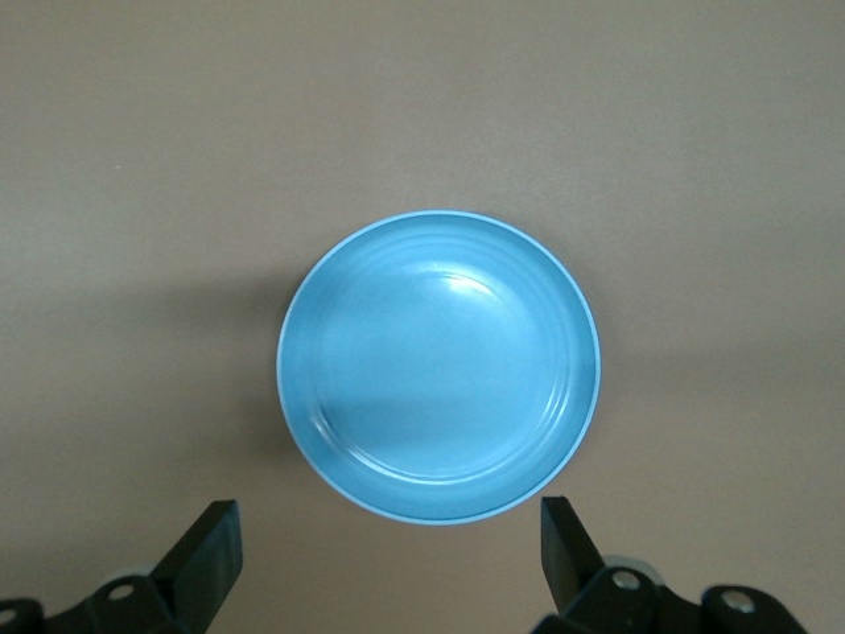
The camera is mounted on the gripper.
axial distance tip to the blue plate located at (439,366):
170 mm.
the blue plate located at (439,366) lateral side:
Right.
